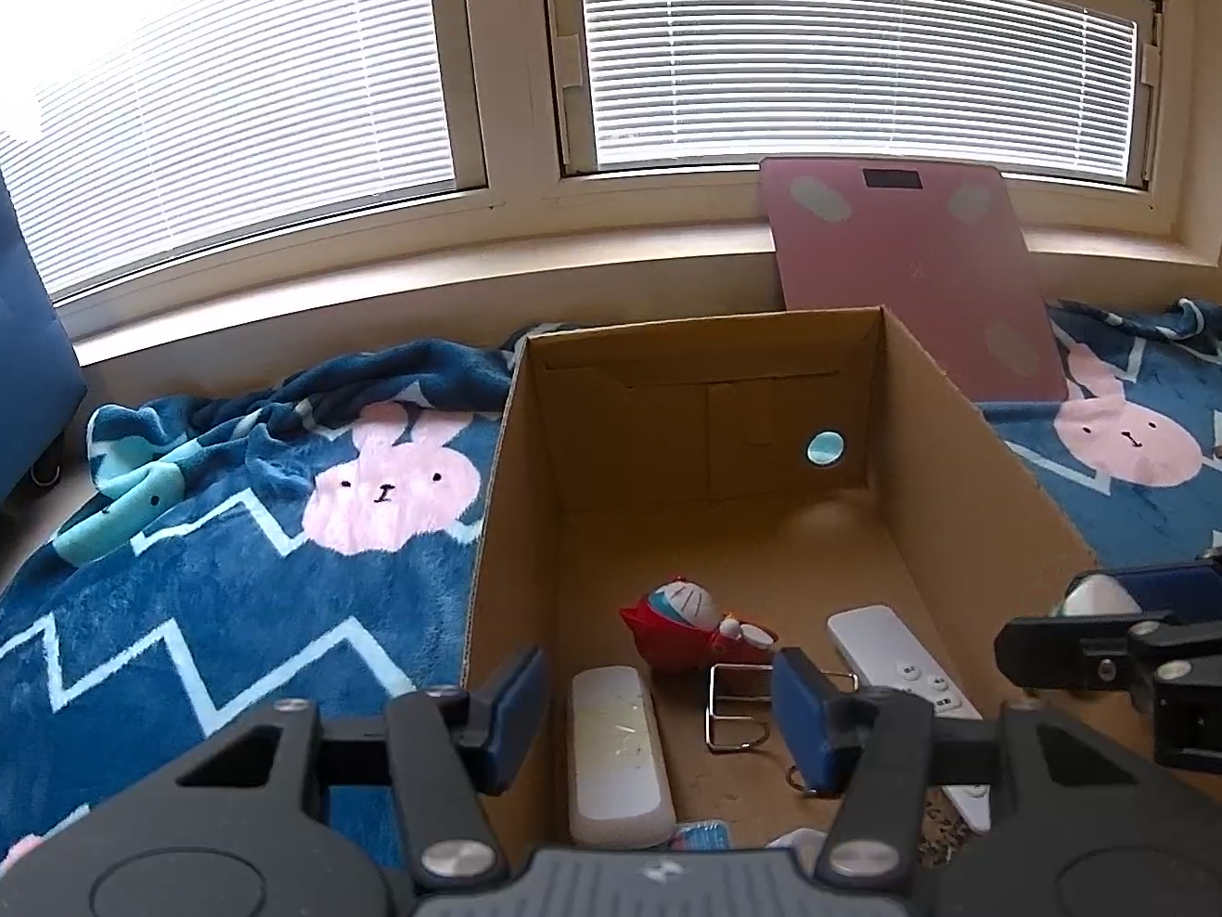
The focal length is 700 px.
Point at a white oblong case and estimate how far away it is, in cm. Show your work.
Location: (614, 759)
Edge pixels: (566, 761), (664, 754)
Apparent span = √((664 - 566)² + (761 - 754)²) = 98 px
Physical span ≈ 4.1 cm
Depth = focal length × physical span / apparent span = 700 × 4.1 / 98 = 29.3 cm
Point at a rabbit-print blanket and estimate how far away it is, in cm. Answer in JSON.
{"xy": [218, 574], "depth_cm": 42.4}
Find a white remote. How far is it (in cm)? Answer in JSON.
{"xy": [905, 666], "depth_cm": 30.5}
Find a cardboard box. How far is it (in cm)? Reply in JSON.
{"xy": [496, 499], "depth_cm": 27.0}
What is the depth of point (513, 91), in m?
0.559
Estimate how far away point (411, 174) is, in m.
0.617
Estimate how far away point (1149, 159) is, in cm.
61.7
